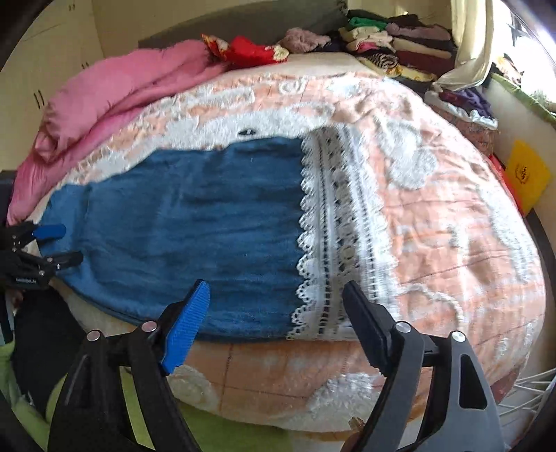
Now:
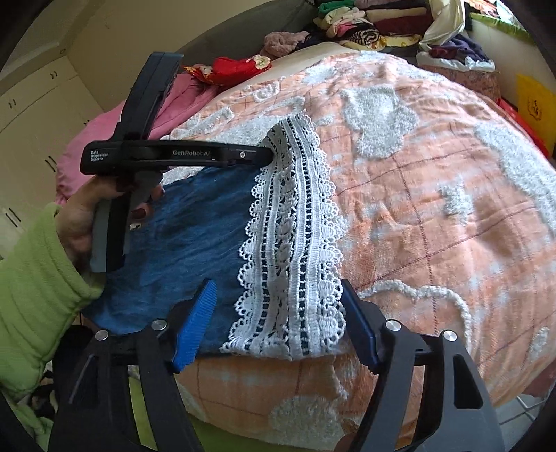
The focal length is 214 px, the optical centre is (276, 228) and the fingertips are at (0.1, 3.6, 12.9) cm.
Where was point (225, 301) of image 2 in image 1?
[281, 287]
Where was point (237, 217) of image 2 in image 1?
[281, 206]
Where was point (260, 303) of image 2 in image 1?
[322, 292]
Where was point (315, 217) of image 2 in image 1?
[372, 225]
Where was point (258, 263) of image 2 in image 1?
[319, 256]
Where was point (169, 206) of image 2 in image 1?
[189, 173]
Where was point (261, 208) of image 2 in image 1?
[314, 204]
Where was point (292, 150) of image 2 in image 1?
[344, 156]
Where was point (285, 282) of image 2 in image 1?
[355, 276]
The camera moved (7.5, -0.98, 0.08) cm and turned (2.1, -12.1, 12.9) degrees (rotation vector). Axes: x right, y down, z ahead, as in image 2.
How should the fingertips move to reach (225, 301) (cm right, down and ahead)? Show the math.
Match in image 1: (281, 287)
Lens distortion: small
With the camera's turn undone = (281, 287) rotated by (-2.1, 12.1, -12.9) degrees = (342, 290)
Parallax in x = 342 - 225 = 117 px
Pixels from centre = 342 - 276 = 66 px
Depth = (focal length · move right - pixels from centre · move ahead) / parallax = (214 · 7.5 - 66 · 0.08) / 117 = (1605 - 5.28) / 117 = 1599.72 / 117 = 13.7 cm
Right of the camera ≈ -3.4 cm
Down from the camera ≈ 5.0 cm
Offset = (right, down, depth) - fingertips = (-3.4, 5.0, 13.7) - (0.1, 3.6, 12.9) = (-3.5, 1.4, 0.8) cm
Between the fingers? maybe
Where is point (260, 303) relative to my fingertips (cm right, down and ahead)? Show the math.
Match in image 1: (322, 292)
Lens distortion: small
With the camera's turn undone = (322, 292) rotated by (-2.1, 12.1, -12.9) degrees = (389, 288)
Parallax in x = 389 - 260 = 129 px
Pixels from centre = 389 - 276 = 113 px
Depth = (focal length · move right - pixels from centre · move ahead) / parallax = (214 · 7.5 - 113 · 0.08) / 129 = (1605 - 9.04) / 129 = 1595.96 / 129 = 12.4 cm
Right of the camera ≈ -1.0 cm
Down from the camera ≈ 4.5 cm
Offset = (right, down, depth) - fingertips = (-1.0, 4.5, 12.4) - (0.1, 3.6, 12.9) = (-1.1, 0.9, -0.5) cm
Between the fingers? yes
